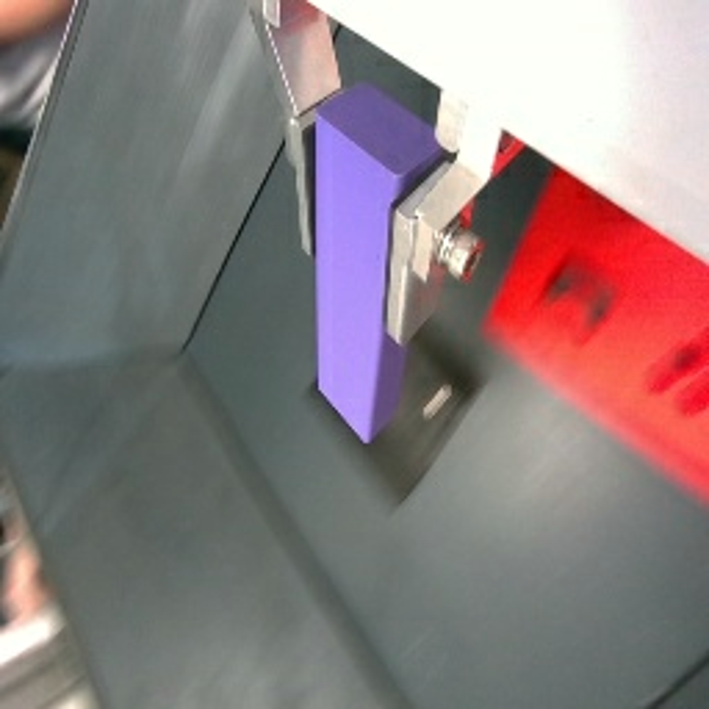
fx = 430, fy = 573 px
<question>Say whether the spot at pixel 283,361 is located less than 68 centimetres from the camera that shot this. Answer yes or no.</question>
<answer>Yes</answer>
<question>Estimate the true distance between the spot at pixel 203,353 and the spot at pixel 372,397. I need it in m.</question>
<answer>roughly 0.413 metres</answer>
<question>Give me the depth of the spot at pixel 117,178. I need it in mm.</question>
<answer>Its depth is about 462 millimetres.</answer>
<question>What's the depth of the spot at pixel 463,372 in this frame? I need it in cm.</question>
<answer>Estimated at 36.3 centimetres.</answer>
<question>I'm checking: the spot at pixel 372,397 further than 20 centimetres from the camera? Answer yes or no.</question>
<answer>No</answer>
